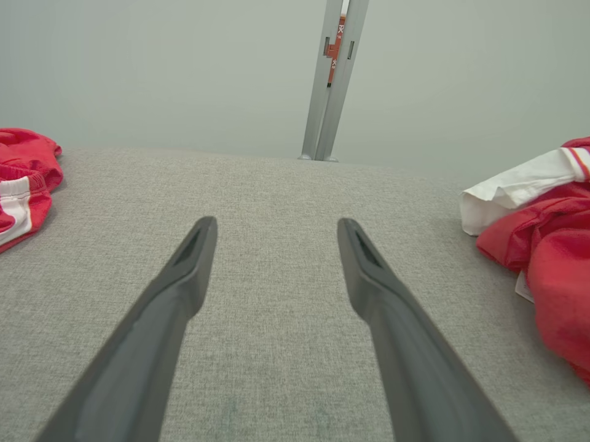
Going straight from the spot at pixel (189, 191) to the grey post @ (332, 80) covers 48.7 cm.
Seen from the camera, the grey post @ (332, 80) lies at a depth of 65.9 cm.
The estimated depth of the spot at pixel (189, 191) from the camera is 30.7 cm.
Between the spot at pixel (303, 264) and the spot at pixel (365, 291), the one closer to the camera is the spot at pixel (365, 291).
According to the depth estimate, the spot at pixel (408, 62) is 65.5 cm from the camera.
